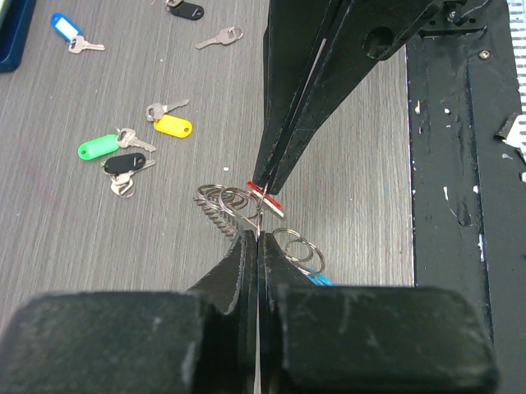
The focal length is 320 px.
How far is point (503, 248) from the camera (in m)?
0.29
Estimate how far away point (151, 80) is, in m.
0.39
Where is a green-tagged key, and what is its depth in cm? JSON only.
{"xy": [103, 145], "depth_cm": 36.9}
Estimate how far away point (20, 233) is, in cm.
36.4
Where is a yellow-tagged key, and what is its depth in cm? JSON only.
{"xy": [174, 126], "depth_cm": 36.5}
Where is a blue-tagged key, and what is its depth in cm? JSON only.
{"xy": [61, 22], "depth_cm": 42.2}
